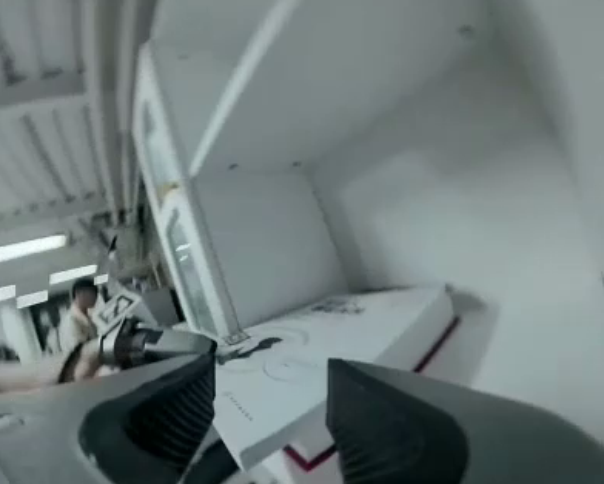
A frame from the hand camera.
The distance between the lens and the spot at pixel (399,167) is 33.6 cm.
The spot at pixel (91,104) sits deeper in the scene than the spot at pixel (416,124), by 52.4 cm.
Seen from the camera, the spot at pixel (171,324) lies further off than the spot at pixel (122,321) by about 188.6 cm.
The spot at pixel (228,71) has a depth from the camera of 40.5 cm.
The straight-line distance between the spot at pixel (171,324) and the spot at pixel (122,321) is 233.2 cm.
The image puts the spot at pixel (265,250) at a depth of 35.8 cm.
